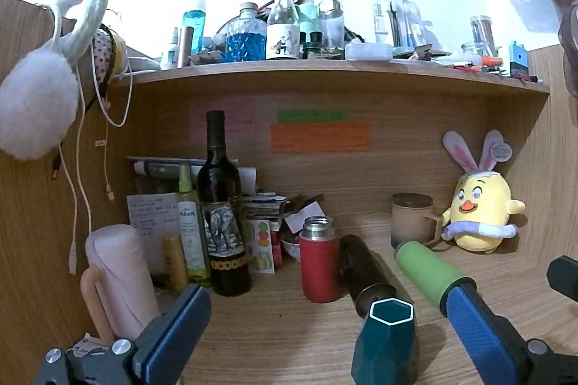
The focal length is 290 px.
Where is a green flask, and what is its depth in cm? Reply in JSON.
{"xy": [428, 277], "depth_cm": 39.8}
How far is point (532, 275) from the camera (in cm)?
44.4
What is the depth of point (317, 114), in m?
0.577
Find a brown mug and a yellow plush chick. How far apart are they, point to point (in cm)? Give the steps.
Brown mug: at (411, 221), depth ~ 56.5 cm
Yellow plush chick: at (483, 212), depth ~ 52.0 cm
Difference in the image plane ~ 14.7 cm
Depth difference = 56.5 - 52.0 = 4.5 cm
Straight-line distance = sqrt(difference in the image plane**2 + depth difference**2) = sqrt(14.7**2 + 4.5**2) = 15.4 cm
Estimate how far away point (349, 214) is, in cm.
64.0
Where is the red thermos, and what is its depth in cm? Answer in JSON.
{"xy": [319, 260], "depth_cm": 40.6}
